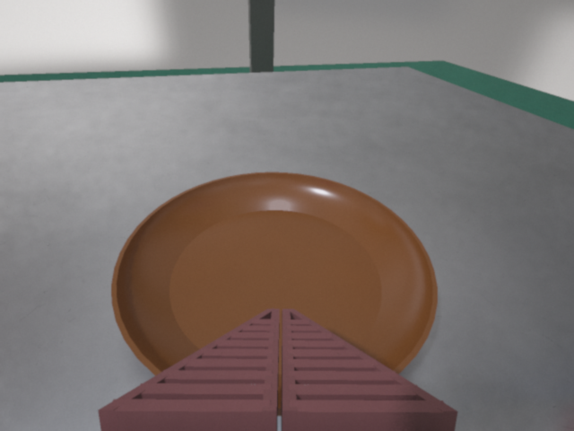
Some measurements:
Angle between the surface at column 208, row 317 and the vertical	90 degrees
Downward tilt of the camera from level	37 degrees
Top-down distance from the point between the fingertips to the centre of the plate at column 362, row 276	6.3 cm
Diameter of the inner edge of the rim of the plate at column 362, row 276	17.4 cm
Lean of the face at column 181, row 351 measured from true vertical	58 degrees
